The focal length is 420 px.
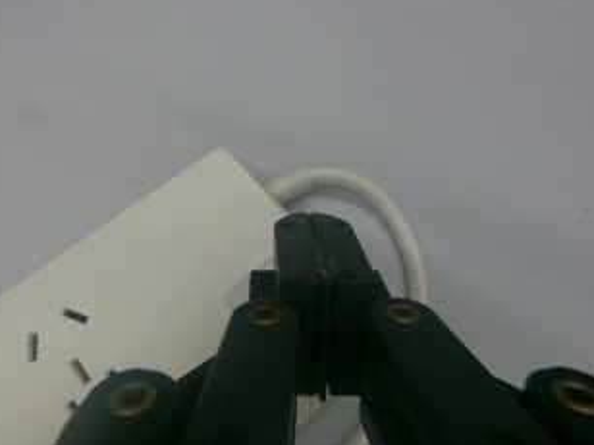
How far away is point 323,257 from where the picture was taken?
8.5cm

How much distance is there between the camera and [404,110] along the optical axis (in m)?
0.185

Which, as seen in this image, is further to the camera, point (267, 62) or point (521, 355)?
point (267, 62)

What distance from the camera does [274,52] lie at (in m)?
0.192

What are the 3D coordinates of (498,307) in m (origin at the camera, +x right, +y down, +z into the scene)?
(0.073, 0.031, 0.157)

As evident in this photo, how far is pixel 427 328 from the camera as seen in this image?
0.069 m

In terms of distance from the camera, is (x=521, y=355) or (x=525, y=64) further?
(x=525, y=64)

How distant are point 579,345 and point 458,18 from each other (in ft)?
0.505

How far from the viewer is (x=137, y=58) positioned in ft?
0.607

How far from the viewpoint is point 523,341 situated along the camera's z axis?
153mm

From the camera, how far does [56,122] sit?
0.557ft

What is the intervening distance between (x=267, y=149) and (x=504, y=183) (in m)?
0.098

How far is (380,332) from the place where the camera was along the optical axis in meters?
0.068

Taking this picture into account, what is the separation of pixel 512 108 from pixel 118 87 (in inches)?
6.82

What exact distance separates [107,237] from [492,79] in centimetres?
17.7

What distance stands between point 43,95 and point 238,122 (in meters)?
0.086

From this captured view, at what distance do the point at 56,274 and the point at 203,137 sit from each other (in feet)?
0.260

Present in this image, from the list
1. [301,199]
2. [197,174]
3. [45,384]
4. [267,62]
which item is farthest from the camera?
[267,62]

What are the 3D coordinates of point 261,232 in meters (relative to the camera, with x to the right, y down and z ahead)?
(-0.012, 0.003, 0.134)

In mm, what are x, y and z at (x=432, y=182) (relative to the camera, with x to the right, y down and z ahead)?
(55, -16, 174)

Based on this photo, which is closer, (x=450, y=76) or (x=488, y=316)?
(x=488, y=316)

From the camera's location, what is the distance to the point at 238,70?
18.7 centimetres

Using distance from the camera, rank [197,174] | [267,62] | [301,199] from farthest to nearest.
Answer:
[267,62]
[301,199]
[197,174]
